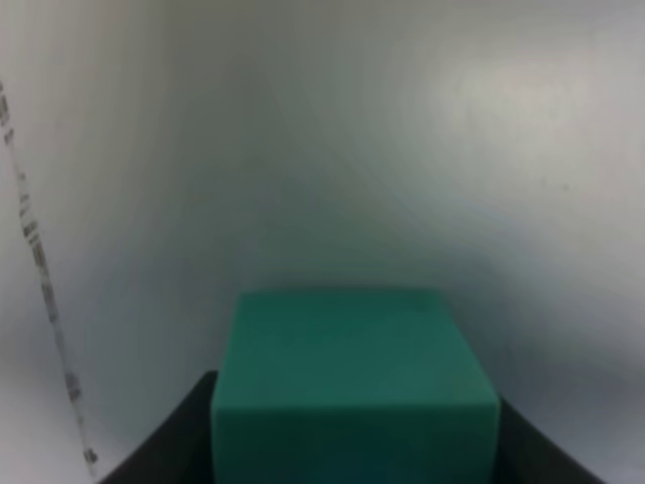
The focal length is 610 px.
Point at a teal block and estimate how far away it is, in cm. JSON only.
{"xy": [350, 387], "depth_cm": 9.2}
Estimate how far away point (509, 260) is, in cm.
12.8
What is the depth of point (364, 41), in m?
0.116
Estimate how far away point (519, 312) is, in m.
0.131
